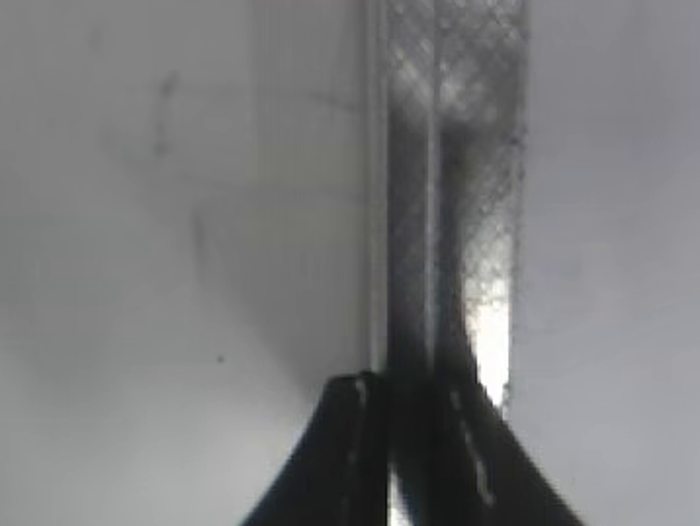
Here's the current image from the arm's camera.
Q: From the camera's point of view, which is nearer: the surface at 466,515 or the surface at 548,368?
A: Between the surface at 466,515 and the surface at 548,368, the lens is nearest to the surface at 466,515.
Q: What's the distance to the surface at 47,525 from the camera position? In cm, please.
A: The estimated depth of the surface at 47,525 from the camera is 12.8 centimetres.
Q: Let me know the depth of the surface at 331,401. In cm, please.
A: From the viewpoint of this photo, the surface at 331,401 is 11.3 centimetres away.
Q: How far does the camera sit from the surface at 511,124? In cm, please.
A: The distance between the lens and the surface at 511,124 is 11.1 centimetres.
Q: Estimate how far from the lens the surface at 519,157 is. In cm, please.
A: From the viewpoint of this photo, the surface at 519,157 is 11.2 centimetres away.
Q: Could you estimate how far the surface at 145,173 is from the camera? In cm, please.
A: The distance between the camera and the surface at 145,173 comes out to 11.1 centimetres.
